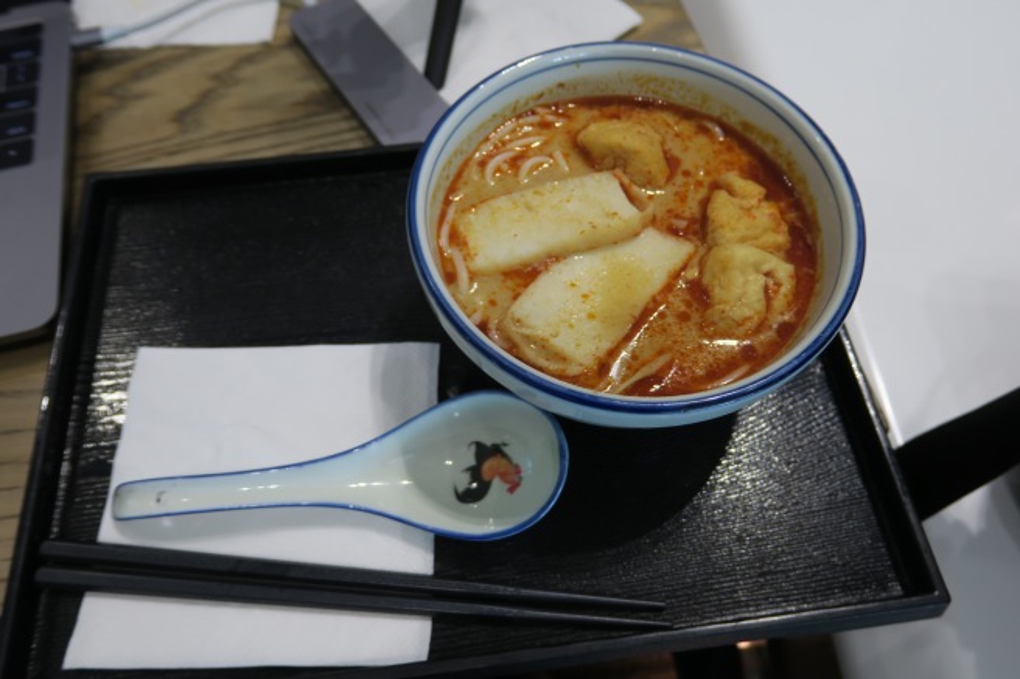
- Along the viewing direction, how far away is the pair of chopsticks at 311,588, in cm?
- Roughly 37.5 centimetres
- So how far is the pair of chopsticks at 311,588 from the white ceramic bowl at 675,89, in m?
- Roughly 0.236 metres
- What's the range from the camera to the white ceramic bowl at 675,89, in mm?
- Roughly 417 millimetres
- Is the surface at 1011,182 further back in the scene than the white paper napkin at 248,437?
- Yes
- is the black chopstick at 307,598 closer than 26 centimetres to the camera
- No
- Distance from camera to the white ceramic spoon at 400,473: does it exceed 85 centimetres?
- No
